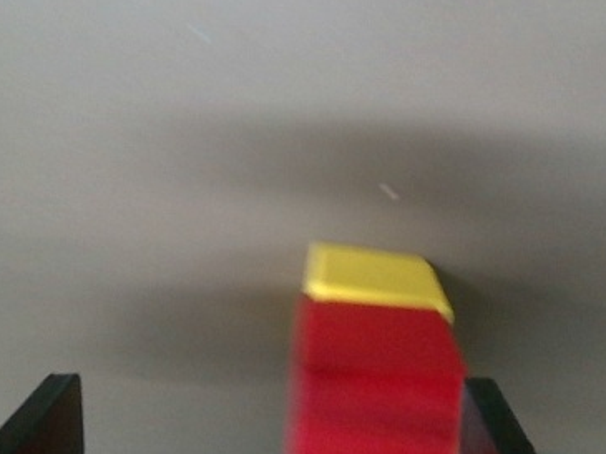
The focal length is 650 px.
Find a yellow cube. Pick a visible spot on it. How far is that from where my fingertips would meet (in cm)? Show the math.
Where the fingertips would meet: at (273, 390), depth ≈ 16.4 cm
Yellow cube: at (347, 273), depth ≈ 24.9 cm
Ahead = object depth - fingertip depth = 24.9 - 16.4 = 8.5 cm
Right of the fingertips ≈ 2.3 cm
Down from the fingertips ≈ -1.3 cm
Distance = √(ahead² + right² + down²) = √(8.5² + 2.3² + (-1.3)²) = 8.9 cm
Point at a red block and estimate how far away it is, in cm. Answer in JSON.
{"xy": [377, 381], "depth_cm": 18.3}
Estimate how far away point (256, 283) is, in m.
0.280
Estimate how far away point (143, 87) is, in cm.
26.5
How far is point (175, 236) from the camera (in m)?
0.277
